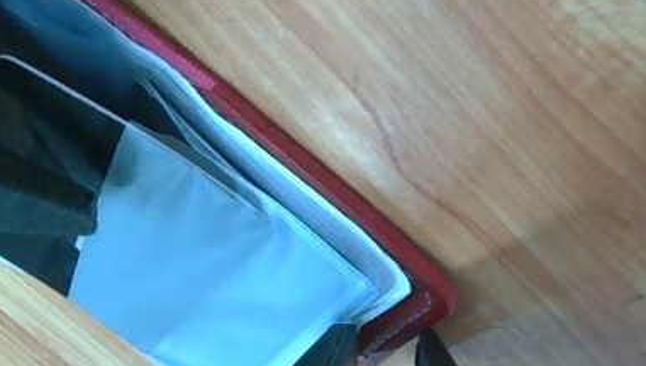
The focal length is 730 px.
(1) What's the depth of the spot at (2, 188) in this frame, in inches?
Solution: 5.0 inches.
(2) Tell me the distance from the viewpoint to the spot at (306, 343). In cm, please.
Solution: 15.7 centimeters.
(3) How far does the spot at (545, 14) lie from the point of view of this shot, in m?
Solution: 0.093 meters.
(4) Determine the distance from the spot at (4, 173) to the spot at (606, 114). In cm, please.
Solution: 9.5 centimeters.
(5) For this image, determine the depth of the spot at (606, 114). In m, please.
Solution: 0.096 meters.
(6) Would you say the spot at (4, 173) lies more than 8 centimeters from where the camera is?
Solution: Yes.
